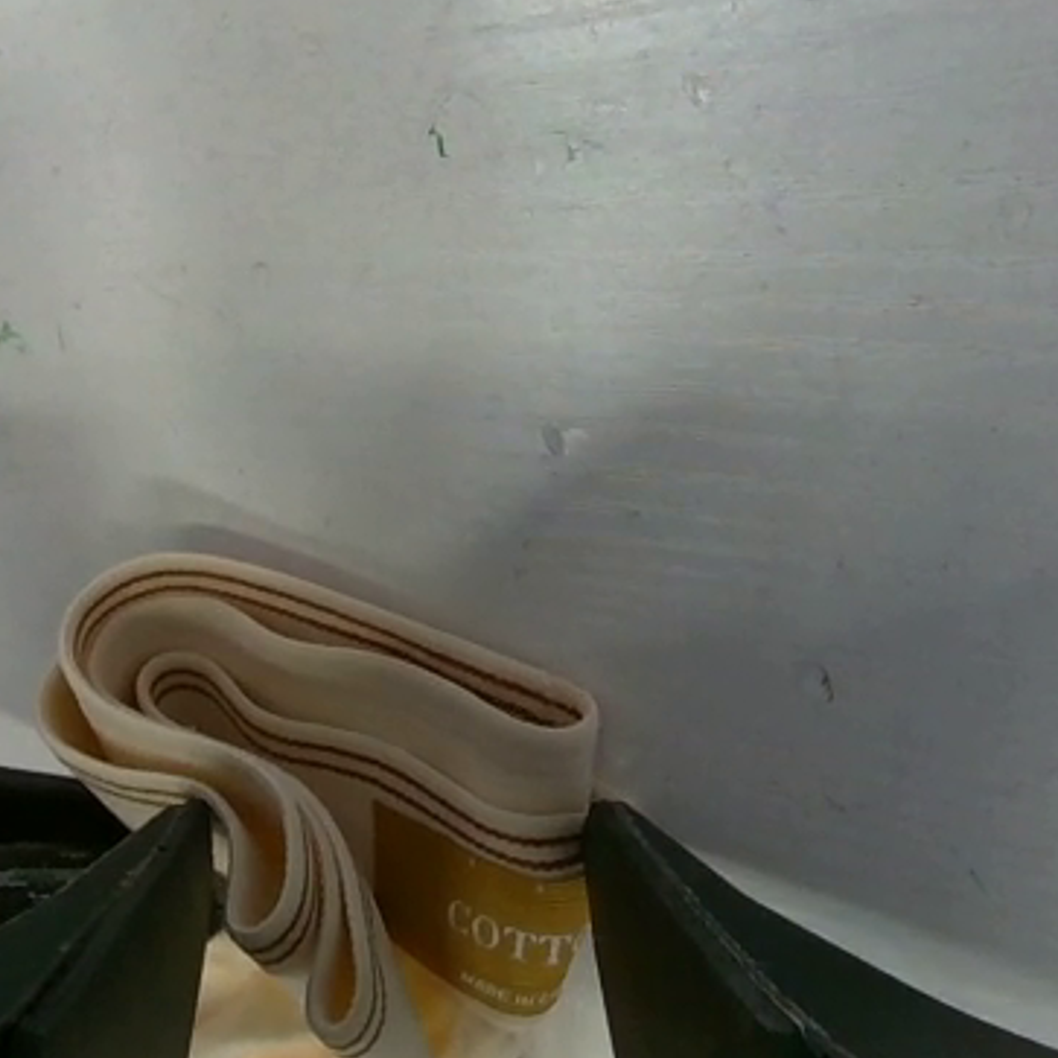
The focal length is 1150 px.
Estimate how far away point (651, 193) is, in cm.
12.1
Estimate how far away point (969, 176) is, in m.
0.104
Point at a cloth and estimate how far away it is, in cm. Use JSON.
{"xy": [392, 773], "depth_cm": 15.2}
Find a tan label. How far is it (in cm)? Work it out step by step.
Location: (494, 928)
Edge pixels: (377, 885), (572, 954)
Apparent size = √((572 − 377)² + (954 − 885)²) = 207 px
Actual size ≈ 2.8 cm
Depth = focal length × actual size / apparent size = 1150 × 2.8 / 207 = 15.6 cm
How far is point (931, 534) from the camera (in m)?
0.123
